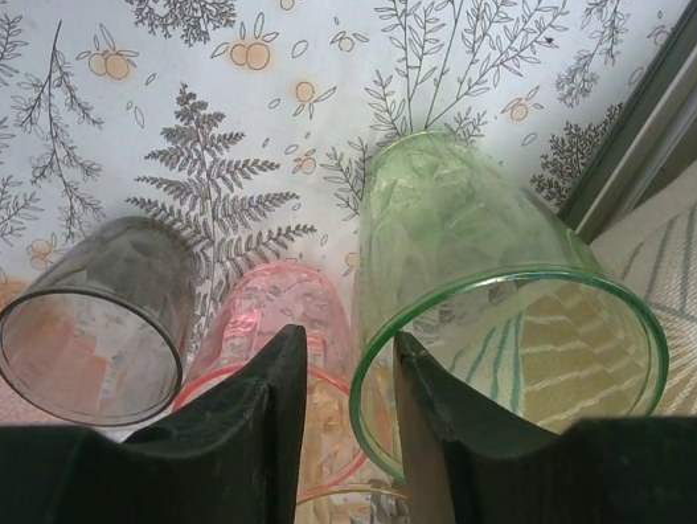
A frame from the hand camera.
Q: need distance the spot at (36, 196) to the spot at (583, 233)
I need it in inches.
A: Approximately 10.9in.
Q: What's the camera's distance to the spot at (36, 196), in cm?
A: Depth: 24.8cm.
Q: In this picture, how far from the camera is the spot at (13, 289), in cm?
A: Maybe 27.5cm.
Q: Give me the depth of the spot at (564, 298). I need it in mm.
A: It's about 198mm away.
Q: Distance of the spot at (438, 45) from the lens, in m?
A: Close to 0.220m.
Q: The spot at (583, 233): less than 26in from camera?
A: yes
